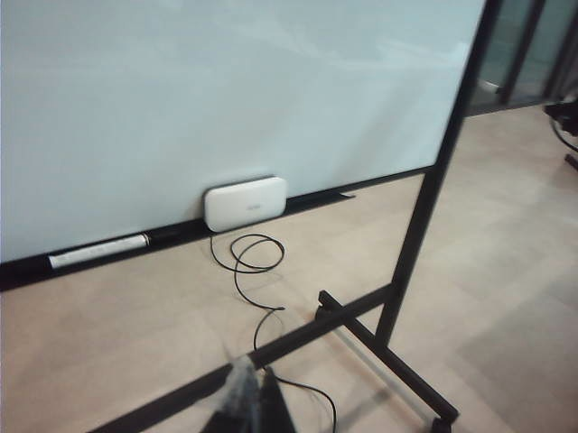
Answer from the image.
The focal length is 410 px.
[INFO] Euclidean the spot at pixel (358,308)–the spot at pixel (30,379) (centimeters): 87.0
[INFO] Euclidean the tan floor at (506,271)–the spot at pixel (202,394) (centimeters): 149.0
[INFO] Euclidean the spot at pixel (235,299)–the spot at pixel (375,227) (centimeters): 84.1
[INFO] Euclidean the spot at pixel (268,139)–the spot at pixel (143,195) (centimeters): 18.6
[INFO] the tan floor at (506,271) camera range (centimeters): 178.1
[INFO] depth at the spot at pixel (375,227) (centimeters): 196.7
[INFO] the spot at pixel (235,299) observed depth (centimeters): 141.3
